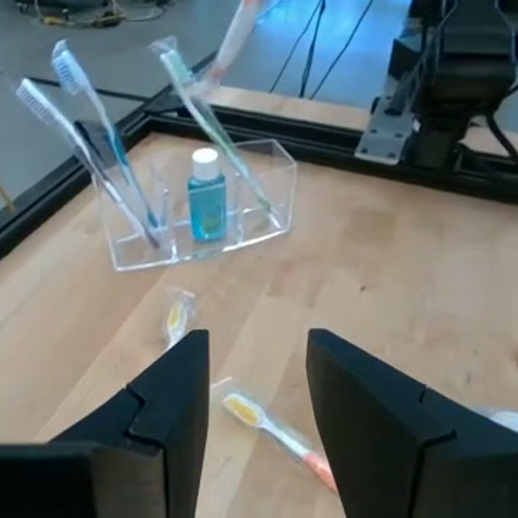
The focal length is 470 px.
Prompt: What distance lies between the white cap and the tips of the gripper (inches)?
Response: 12.5 inches from the fingertips.

